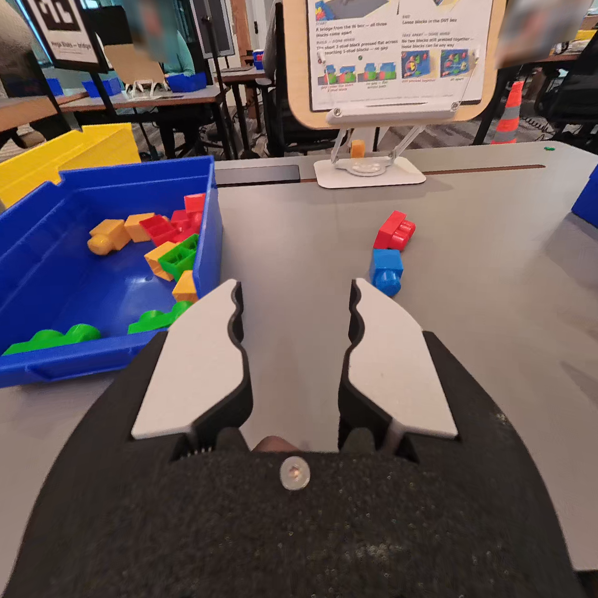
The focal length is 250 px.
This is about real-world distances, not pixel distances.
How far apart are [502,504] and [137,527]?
0.066 meters

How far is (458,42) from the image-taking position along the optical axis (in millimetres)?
395

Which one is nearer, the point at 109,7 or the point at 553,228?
the point at 553,228

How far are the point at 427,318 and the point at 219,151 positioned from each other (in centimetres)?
345.7

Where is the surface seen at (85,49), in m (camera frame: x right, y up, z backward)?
(-0.667, 0.780, -0.785)

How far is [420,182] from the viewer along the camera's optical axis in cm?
51.2

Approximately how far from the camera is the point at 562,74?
6.771 feet

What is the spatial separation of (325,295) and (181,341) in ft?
0.760

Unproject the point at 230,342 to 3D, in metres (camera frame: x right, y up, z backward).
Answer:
(-0.023, -0.015, -0.085)

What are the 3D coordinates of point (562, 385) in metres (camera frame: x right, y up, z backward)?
(0.227, -0.075, -0.216)

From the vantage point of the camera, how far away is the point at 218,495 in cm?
4.6

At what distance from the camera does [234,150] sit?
74.30 inches

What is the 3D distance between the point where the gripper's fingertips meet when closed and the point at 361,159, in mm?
598

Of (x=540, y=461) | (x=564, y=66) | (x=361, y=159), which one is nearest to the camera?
(x=540, y=461)

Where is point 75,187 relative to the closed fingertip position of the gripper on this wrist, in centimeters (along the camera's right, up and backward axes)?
(-32.2, 15.2, -22.0)

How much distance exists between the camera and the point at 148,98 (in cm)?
189.6

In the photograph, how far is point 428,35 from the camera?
39.0 cm

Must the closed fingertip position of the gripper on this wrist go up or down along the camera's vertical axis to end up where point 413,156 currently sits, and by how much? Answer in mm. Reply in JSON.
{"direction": "up", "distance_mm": 347}

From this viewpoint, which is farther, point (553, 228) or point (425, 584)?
point (553, 228)

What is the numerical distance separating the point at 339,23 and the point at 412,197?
0.290 m

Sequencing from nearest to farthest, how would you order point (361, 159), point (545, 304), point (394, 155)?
1. point (545, 304)
2. point (394, 155)
3. point (361, 159)

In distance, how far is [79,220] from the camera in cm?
35.9

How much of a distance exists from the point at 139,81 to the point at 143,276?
8.296 ft

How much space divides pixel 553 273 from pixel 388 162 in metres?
0.409

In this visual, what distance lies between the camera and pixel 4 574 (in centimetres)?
15.1

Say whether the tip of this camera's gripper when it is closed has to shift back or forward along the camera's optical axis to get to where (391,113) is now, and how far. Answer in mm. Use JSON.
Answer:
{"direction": "forward", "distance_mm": 260}

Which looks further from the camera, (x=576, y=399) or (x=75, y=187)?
(x=75, y=187)
